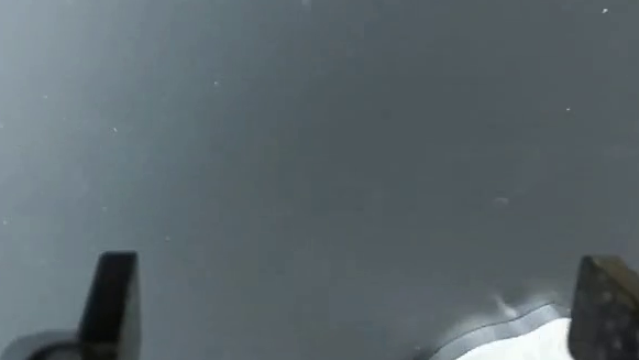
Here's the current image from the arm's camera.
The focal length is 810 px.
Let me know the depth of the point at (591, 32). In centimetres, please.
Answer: 54.4 centimetres
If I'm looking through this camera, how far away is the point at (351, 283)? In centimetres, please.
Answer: 58.9 centimetres
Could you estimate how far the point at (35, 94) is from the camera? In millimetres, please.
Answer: 472 millimetres
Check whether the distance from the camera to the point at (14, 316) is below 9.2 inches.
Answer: no
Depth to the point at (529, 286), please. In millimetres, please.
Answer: 629 millimetres
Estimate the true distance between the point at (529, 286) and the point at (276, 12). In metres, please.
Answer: 0.292 metres
